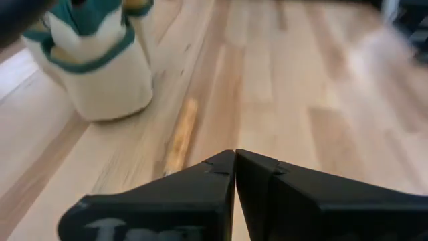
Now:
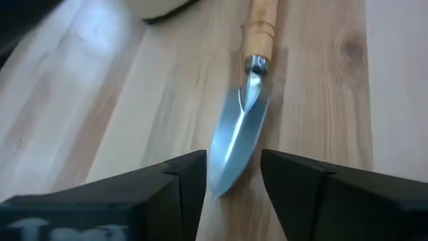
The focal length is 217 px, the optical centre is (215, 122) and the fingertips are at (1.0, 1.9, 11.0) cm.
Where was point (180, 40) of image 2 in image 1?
[118, 142]
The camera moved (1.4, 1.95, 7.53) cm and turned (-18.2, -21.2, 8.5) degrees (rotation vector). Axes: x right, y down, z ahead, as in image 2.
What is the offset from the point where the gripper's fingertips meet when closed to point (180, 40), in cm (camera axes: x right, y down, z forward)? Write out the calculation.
Match in image 1: (118, 142)
Lens distortion: small
With the camera's turn undone = (118, 142) rotated by (18.2, 21.2, -8.5) degrees = (202, 80)
Parallax in y = 80 − 40 = 40 px
Pixels from centre = 80 − 122 = -42 px
Depth = (focal length × move down − pixels from centre × move ahead) / parallax = (217 × 1.95 − (-42) × 7.53) / 40 = (423.15 − (-316.26)) / 40 = 739.41 / 40 = 18.5 cm
Right of the camera = (x − centre x) × depth / focal length = (180 − 215) × 18.5 / 217 = -3.0 cm
Down from the camera = (y − centre y) × depth / focal length = (40 − 122) × 18.5 / 217 = -7.0 cm
From the fingertips = (right, down, depth) − fingertips = (-3.0, -7.0, 18.5) − (1.0, 1.9, 11.0) = (-4.0, -8.9, 7.5) cm
Would closing now pinch that exact spot? no
